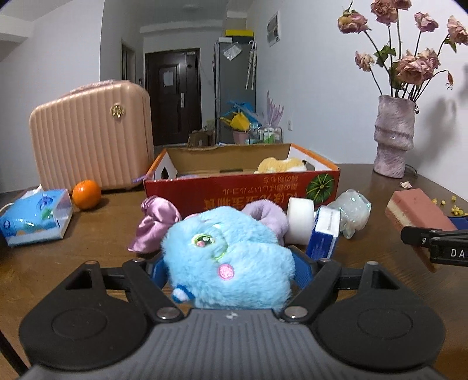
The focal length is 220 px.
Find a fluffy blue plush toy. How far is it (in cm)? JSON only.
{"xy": [225, 260], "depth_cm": 11.2}
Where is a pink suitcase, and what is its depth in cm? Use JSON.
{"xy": [95, 134], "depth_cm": 37.9}
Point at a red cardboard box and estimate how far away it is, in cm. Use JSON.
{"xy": [226, 180], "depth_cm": 32.4}
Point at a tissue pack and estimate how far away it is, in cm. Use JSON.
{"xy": [47, 209], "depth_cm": 25.9}
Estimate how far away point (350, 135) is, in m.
1.04
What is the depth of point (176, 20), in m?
3.19
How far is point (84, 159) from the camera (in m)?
0.39
